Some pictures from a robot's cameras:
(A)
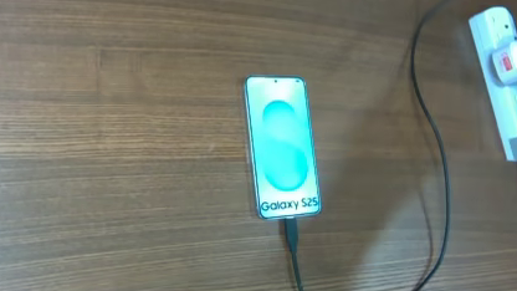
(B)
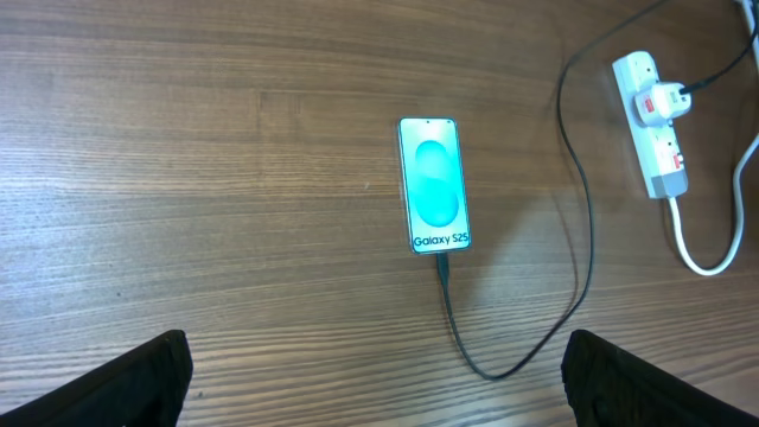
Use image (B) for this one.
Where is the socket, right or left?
right

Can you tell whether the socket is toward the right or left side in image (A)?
right

